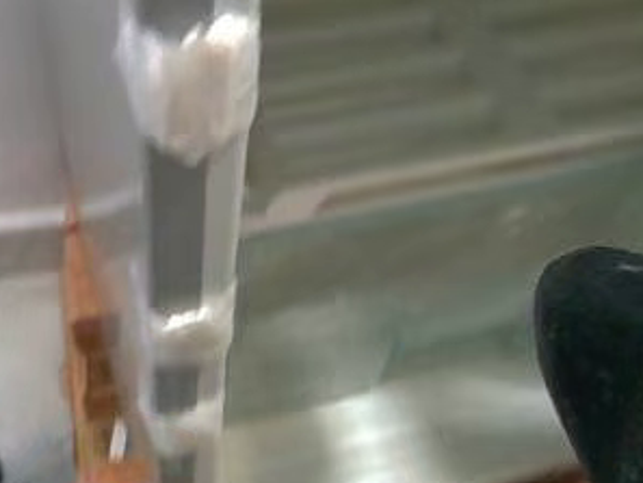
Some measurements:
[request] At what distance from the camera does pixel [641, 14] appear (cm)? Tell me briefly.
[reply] The z-distance from the camera to pixel [641, 14] is 52.2 centimeters.
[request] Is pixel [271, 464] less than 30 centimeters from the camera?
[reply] no
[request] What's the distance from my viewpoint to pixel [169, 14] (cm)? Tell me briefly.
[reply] In this image, the depth of pixel [169, 14] is roughly 20.9 centimeters.
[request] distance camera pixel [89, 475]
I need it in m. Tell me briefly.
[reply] The depth of pixel [89, 475] is 0.637 meters.
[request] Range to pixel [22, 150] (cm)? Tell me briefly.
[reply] The range from the camera to pixel [22, 150] is 80.2 centimeters.
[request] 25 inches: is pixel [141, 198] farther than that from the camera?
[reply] no
